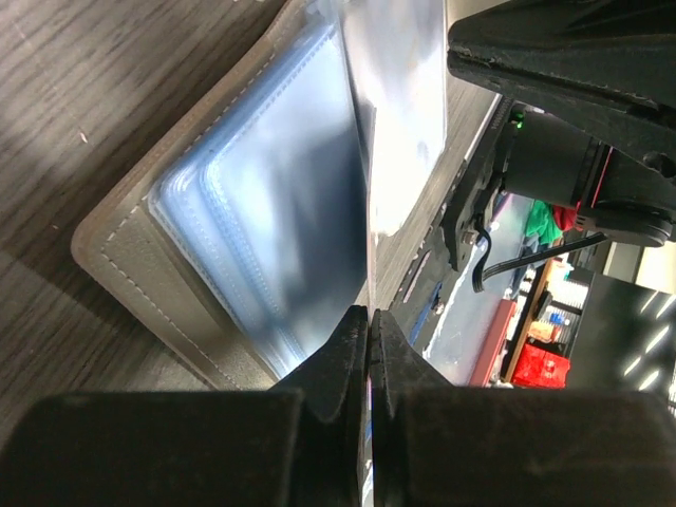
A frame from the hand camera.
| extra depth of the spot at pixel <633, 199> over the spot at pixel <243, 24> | 17 cm |
